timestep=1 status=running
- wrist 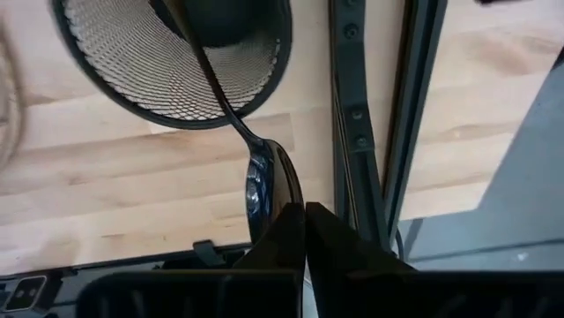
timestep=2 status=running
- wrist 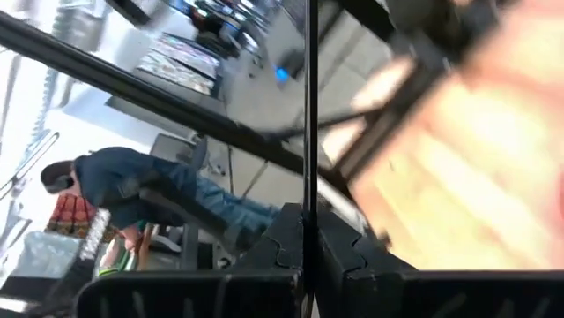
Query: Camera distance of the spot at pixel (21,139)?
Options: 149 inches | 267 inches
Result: 149 inches
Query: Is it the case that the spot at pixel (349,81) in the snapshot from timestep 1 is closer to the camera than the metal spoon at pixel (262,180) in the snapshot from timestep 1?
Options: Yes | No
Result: No
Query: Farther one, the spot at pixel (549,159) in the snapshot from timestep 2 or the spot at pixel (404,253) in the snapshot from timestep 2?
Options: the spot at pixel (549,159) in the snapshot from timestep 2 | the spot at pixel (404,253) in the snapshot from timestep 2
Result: the spot at pixel (404,253) in the snapshot from timestep 2
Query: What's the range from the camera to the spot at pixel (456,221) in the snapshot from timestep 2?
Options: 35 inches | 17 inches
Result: 17 inches
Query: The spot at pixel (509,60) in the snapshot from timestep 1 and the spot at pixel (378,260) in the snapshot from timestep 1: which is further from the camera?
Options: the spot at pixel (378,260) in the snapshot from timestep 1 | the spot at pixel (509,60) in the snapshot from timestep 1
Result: the spot at pixel (509,60) in the snapshot from timestep 1
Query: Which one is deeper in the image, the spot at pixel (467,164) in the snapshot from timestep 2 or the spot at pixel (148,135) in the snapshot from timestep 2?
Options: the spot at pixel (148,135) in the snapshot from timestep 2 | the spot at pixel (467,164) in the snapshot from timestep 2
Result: the spot at pixel (148,135) in the snapshot from timestep 2
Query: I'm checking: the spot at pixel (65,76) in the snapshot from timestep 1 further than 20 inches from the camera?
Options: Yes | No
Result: No
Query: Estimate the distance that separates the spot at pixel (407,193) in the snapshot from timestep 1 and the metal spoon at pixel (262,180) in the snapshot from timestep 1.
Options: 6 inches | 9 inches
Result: 9 inches
